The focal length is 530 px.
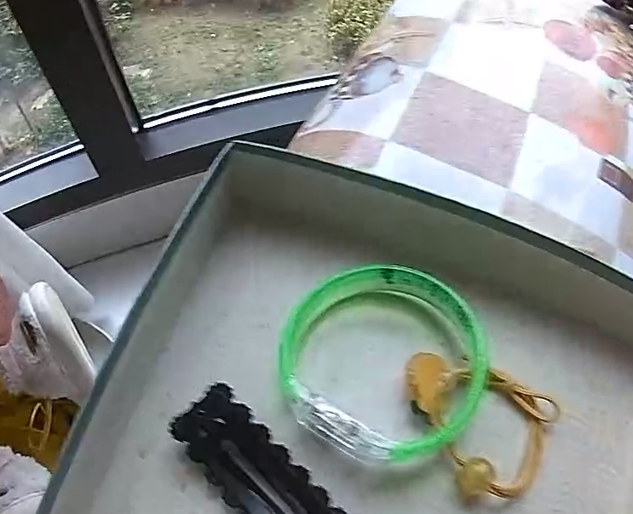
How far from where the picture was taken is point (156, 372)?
0.198 metres

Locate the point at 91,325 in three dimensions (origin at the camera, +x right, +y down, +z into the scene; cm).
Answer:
(-36.5, 9.9, 79.7)

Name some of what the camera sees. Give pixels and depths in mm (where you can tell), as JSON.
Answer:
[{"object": "yellow cord bracelet", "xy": [486, 427]}, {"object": "green bangle", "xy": [383, 363]}, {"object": "black hair clip", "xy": [268, 487], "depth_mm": 169}]

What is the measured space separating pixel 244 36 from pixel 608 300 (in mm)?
989

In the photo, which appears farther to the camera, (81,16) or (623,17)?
(81,16)

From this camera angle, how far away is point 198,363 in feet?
0.657

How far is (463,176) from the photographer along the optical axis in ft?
0.830

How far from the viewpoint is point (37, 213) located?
29.88 inches

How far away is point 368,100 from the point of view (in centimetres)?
28.1

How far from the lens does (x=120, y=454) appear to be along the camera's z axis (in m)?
0.181

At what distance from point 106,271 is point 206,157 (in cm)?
28.0

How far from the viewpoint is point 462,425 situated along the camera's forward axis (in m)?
0.171

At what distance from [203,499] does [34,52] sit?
1.904 ft

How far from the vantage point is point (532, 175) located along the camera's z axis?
0.256m

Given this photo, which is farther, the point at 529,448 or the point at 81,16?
the point at 81,16

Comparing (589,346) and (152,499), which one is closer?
(152,499)

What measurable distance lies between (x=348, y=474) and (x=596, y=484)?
0.103 metres

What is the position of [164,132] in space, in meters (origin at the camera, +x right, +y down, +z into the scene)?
(-0.233, -0.207, 0.801)
